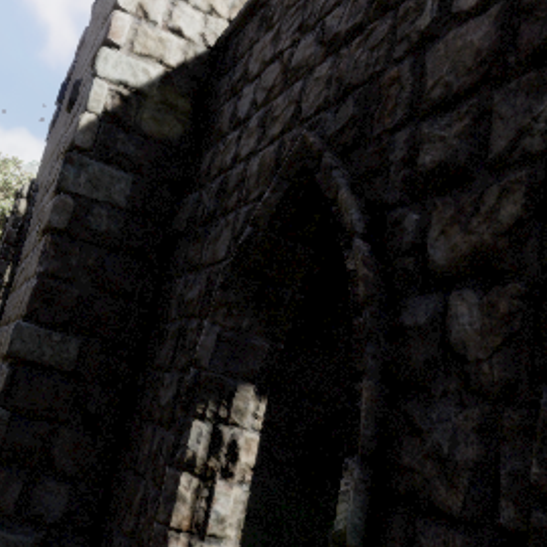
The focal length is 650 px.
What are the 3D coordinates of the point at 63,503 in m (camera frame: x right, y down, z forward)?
(-1.87, 1.99, 5.72)

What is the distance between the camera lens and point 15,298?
7.21 m

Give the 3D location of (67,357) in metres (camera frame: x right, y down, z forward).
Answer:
(-1.89, 0.74, 5.79)

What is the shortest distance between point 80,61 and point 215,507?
791cm

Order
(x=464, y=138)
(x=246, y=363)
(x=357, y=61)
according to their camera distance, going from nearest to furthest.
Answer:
1. (x=464, y=138)
2. (x=357, y=61)
3. (x=246, y=363)

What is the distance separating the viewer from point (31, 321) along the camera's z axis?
5.73 metres

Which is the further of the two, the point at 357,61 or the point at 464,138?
the point at 357,61

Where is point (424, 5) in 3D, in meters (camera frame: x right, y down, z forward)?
(0.75, -1.38, 3.30)

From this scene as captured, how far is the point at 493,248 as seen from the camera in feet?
8.03

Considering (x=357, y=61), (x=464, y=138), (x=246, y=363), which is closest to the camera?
(x=464, y=138)

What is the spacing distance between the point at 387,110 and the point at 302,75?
1300 mm

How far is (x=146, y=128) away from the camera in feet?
21.2

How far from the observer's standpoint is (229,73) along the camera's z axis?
6071 mm

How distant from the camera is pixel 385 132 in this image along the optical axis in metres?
3.30

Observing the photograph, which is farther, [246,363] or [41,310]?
[41,310]

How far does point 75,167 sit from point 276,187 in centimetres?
275

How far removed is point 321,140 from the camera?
151 inches

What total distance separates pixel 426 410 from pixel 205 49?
5408mm

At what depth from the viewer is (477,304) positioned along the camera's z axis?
2.45 m

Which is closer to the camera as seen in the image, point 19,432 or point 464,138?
point 464,138

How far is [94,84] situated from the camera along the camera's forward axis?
20.4ft

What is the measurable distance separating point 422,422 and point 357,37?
237 centimetres

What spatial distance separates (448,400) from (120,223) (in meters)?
4.42
